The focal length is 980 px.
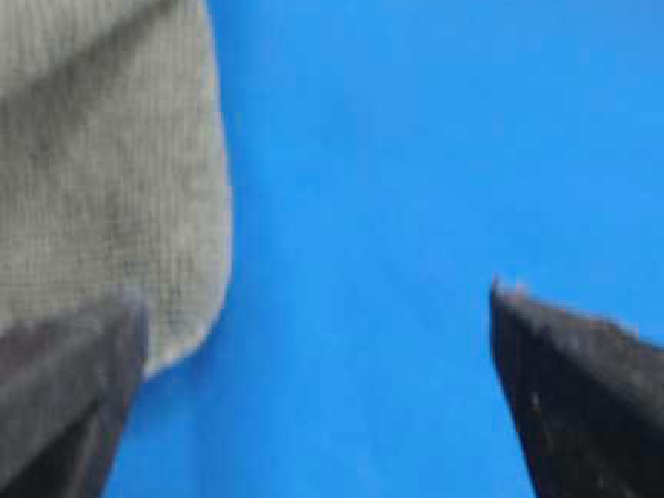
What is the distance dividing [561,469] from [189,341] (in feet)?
0.324

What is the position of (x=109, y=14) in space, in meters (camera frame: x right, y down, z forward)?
(-0.047, -0.049, 0.206)

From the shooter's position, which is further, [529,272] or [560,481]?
[529,272]

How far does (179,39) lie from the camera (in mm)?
214

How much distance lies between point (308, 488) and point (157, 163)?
0.255 feet

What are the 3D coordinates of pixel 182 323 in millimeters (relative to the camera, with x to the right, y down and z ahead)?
(-31, 16, 203)

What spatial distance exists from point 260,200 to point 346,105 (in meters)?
0.033

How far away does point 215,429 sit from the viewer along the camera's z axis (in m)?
0.212

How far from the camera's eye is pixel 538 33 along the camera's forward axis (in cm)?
25.2

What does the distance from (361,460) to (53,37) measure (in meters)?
0.113

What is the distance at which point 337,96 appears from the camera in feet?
0.775

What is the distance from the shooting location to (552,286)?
0.786ft

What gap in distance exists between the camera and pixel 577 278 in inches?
9.52

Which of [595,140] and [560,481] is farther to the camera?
[595,140]

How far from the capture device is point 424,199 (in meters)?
0.237

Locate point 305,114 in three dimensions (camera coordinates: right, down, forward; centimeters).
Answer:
(-0.6, -3.2, 23.3)

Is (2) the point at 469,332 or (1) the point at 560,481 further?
(2) the point at 469,332

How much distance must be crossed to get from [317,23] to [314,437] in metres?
0.099

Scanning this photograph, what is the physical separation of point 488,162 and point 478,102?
0.051 feet

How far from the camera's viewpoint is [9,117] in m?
0.199

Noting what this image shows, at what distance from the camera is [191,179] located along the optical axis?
207mm
